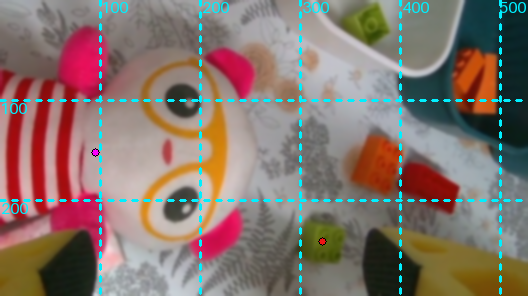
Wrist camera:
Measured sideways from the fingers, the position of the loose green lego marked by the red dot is 8.3 cm to the right.
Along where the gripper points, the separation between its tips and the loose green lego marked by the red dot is 18.3 cm.
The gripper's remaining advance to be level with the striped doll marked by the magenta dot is 10.8 cm.
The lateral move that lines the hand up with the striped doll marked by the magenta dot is 6.9 cm to the left.
